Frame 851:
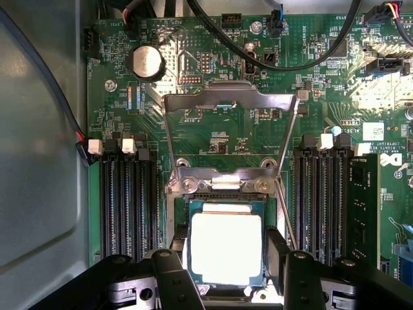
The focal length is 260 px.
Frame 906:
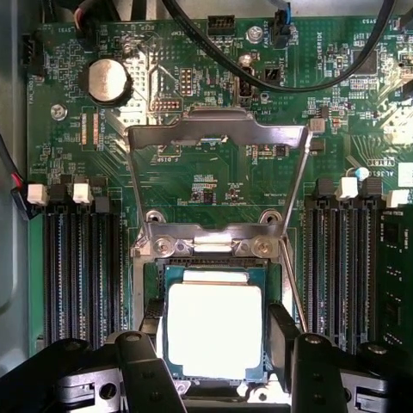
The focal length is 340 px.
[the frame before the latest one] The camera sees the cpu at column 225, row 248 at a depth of 15.3cm.
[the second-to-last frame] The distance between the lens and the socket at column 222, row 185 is 15.7cm.
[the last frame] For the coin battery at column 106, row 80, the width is 2.1cm.
